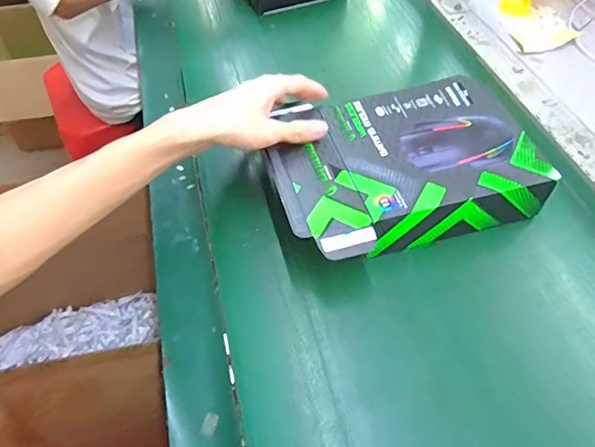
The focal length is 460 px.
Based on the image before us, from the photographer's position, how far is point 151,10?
0.686 meters

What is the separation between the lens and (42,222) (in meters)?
0.353

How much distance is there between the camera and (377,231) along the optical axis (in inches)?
15.13

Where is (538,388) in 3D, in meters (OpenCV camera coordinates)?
(0.184, 0.126, 0.348)

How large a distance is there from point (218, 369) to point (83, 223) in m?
0.162

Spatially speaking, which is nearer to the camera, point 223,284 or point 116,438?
point 223,284

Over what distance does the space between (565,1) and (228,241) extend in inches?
26.63

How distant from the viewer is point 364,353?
36.9 cm

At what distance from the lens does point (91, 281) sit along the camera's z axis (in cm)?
110.6

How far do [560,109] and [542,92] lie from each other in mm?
34

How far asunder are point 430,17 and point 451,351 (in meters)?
0.567

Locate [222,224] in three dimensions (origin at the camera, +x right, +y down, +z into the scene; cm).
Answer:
(-7.4, 0.1, 45.2)

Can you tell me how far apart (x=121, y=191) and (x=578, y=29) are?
2.225 ft

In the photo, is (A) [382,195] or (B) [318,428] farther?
(A) [382,195]

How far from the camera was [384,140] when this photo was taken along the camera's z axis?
442 millimetres

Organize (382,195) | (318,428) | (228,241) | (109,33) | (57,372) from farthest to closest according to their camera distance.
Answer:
1. (109,33)
2. (57,372)
3. (228,241)
4. (382,195)
5. (318,428)

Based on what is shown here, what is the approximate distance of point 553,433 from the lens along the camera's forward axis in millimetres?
327

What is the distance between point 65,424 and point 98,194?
0.392 meters

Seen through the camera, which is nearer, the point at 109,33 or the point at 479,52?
the point at 479,52

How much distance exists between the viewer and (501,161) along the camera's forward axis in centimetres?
42.1

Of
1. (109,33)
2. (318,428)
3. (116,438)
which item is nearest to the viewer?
(318,428)

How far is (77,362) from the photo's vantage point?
54.3 cm

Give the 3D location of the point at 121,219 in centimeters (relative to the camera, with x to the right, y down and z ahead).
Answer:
(-42.3, -0.9, 109.7)
